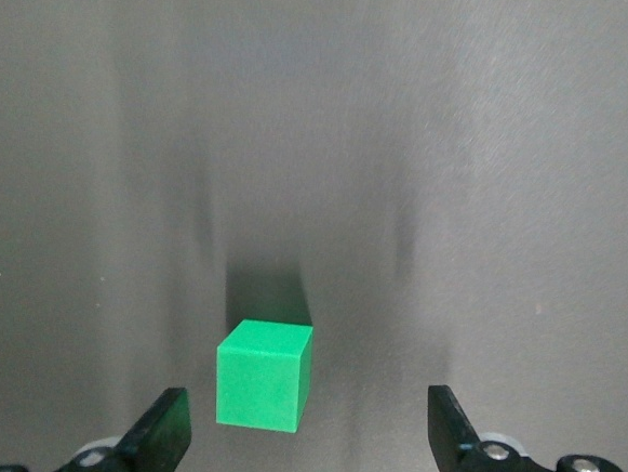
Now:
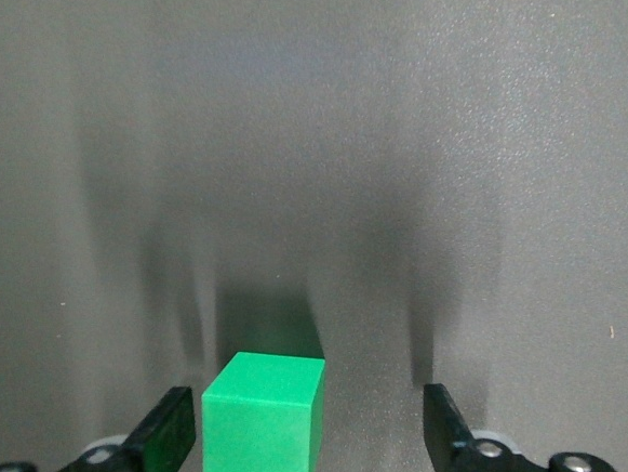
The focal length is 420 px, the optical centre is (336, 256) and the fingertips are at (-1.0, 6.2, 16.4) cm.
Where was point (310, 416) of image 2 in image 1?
[299, 366]
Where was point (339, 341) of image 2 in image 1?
[325, 312]
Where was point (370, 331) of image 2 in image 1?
[349, 305]
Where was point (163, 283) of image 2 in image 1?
[183, 265]
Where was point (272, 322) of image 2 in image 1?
[272, 295]
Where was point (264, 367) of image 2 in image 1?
[264, 331]
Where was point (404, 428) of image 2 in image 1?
[375, 383]
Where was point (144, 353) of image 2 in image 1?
[165, 323]
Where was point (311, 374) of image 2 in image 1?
[302, 336]
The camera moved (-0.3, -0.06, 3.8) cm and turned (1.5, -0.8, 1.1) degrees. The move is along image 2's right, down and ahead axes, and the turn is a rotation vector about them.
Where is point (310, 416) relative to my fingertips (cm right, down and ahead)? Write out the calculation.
Same point in image 1: (299, 366)
Lens distortion: small
Without the rotation = (299, 366) rotated by (-1.5, 0.8, -1.1) degrees = (307, 378)
Shift in y = 378 - 416 = -38 px
Pixels from centre = 378 - 256 = 122 px
Depth = (focal length × move down - pixels from centre × move ahead) / shift = (420 × (-0.06) - 122 × 3.8) / (-38) = (-25.2 - 463.6) / (-38) = -488.8 / (-38) = 12.9 cm
Right of the camera = (x - centre x) × depth / focal length = (310 - 336) × 12.9 / 420 = -0.8 cm
Down from the camera = (y - centre y) × depth / focal length = (416 - 256) × 12.9 / 420 = 4.9 cm
Offset = (right, down, depth) - fingertips = (-0.8, 4.9, 12.9) - (-1.0, 6.2, 16.4) = (0.2, -1.3, -3.5) cm
Between the fingers? maybe
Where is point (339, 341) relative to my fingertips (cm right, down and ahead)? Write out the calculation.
Same point in image 1: (325, 312)
Lens distortion: small
Without the rotation = (325, 312) rotated by (-1.5, 0.8, -1.1) degrees = (332, 323)
Shift in y = 323 - 341 = -18 px
Pixels from centre = 323 - 256 = 67 px
Depth = (focal length × move down - pixels from centre × move ahead) / shift = (420 × (-0.06) - 67 × 3.8) / (-18) = (-25.2 - 254.6) / (-18) = -279.8 / (-18) = 15.5 cm
Right of the camera = (x - centre x) × depth / focal length = (339 - 336) × 15.5 / 420 = 0.1 cm
Down from the camera = (y - centre y) × depth / focal length = (341 - 256) × 15.5 / 420 = 3.1 cm
Offset = (right, down, depth) - fingertips = (0.1, 3.1, 15.5) - (-1.0, 6.2, 16.4) = (1.1, -3.1, -0.9) cm
Between the fingers? no
